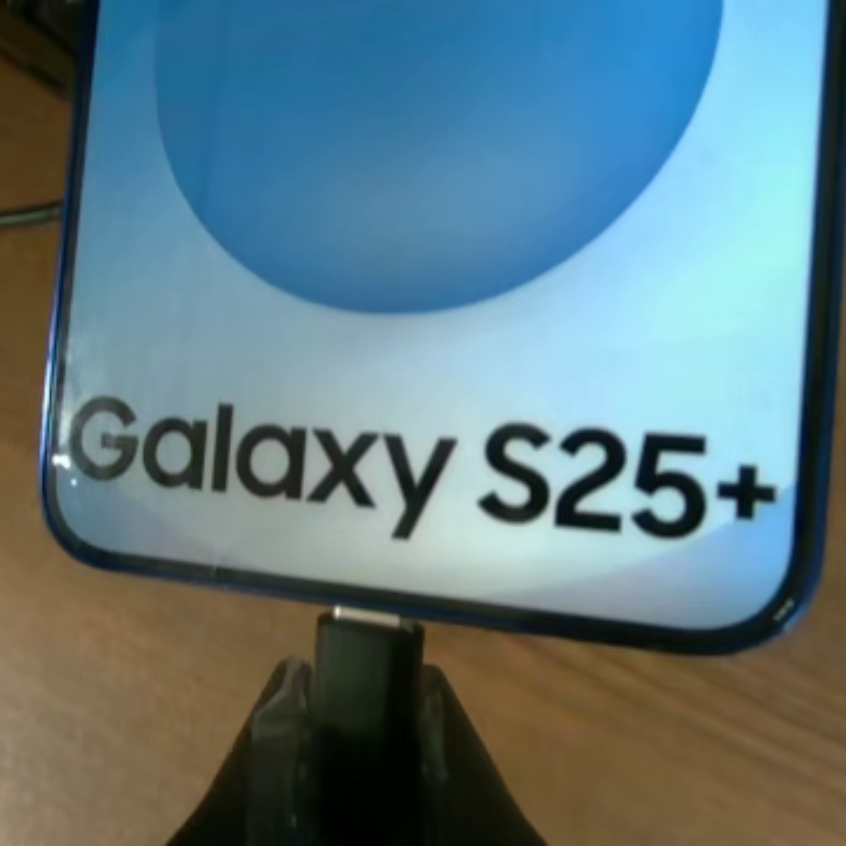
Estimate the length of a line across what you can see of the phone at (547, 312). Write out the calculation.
Real span ~ 7.7 cm
Edges: (60, 280), (836, 331)
Apparent span = sqrt((836 - 60)**2 + (331 - 280)**2) = 778 px
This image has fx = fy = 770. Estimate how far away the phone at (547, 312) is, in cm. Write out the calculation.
Depth = focal length * real span / apparent span = 770 * 7.7 / 778 = 7.6 cm
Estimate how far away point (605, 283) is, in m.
0.069
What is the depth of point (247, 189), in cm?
7.9
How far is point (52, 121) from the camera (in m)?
0.457
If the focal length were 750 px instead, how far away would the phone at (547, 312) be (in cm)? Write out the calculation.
Depth = focal length * real span / apparent span = 750 * 7.7 / 778 = 7.4 cm
